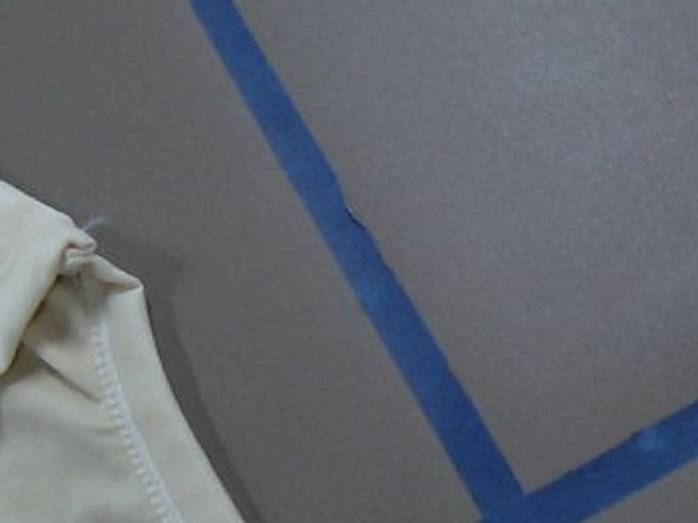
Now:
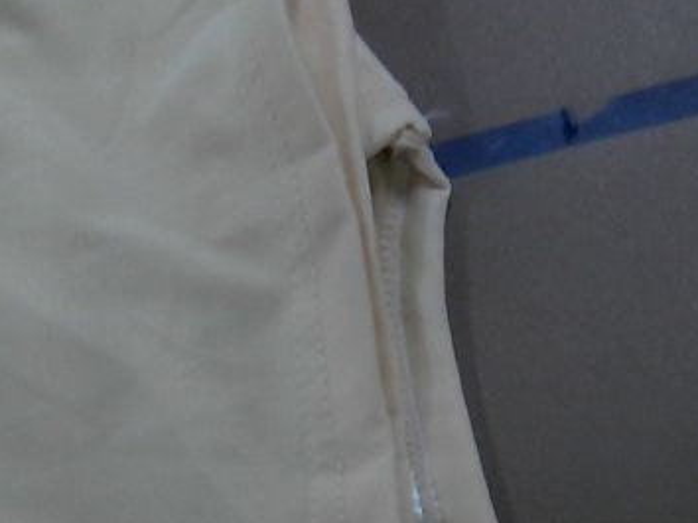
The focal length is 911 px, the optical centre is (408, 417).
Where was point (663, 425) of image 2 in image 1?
out of view
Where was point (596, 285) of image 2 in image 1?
out of view
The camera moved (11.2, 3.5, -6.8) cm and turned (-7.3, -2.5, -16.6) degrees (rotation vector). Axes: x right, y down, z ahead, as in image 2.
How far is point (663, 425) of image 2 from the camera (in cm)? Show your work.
Match in image 1: out of view, so can't triangulate
Estimated depth ~ 21.3 cm
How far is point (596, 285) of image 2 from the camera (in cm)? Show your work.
Match in image 1: out of view, so can't triangulate
Estimated depth ~ 22.3 cm
